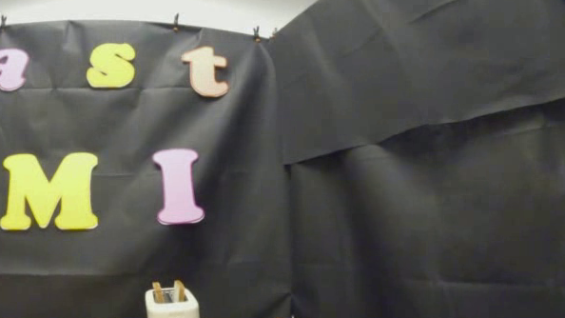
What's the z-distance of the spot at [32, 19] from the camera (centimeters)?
90.3 cm, roughly.
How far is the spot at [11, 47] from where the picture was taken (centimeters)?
Roughly 82.4 cm from the viewpoint.
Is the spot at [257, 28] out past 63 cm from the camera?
Yep.
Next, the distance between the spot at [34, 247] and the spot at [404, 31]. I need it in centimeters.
About 140.6 cm, straight-line.
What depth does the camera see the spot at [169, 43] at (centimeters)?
The camera is 122.1 cm from the spot at [169, 43].
